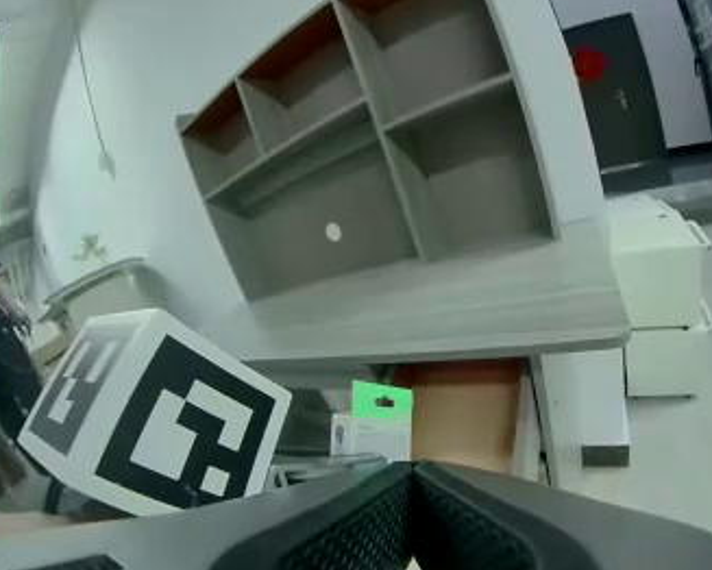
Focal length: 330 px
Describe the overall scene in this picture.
A tilted view shows a grey desk with a shelf unit of open compartments against a pale wall. Below the desktop are an open drawer and a small package with a green top, and a white cube with black square markings sits to the left. Dark gripper fingers are at the bottom, and a dark door with a red decoration is in the background.

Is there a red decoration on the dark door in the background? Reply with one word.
Yes

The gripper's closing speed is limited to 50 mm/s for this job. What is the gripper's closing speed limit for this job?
The closing speed limit is 50 mm/s.

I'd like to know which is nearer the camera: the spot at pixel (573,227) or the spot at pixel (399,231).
spot at pixel (573,227)

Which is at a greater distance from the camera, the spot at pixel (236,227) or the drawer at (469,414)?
spot at pixel (236,227)

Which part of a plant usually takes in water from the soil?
The roots

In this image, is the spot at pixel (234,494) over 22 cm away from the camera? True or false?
False.

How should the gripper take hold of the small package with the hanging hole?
Gently, by its sides, without crushing it.

